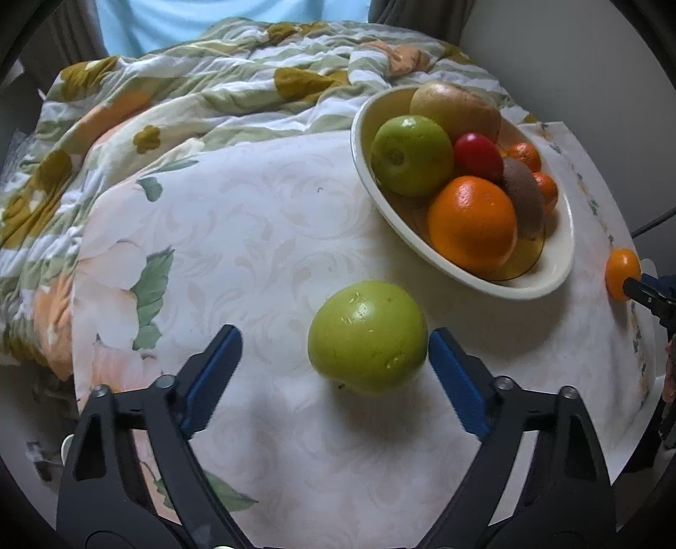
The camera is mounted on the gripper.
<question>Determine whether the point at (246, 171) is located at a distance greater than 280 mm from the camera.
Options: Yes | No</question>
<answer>No</answer>
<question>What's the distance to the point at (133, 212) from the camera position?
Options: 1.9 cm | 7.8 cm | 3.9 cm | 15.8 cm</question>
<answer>15.8 cm</answer>
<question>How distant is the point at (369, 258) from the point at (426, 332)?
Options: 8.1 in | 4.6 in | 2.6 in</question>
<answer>2.6 in</answer>
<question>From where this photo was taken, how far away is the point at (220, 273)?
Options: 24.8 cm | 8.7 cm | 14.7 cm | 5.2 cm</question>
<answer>14.7 cm</answer>
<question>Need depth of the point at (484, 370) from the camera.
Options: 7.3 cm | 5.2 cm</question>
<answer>7.3 cm</answer>
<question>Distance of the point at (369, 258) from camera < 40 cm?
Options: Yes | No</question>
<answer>Yes</answer>
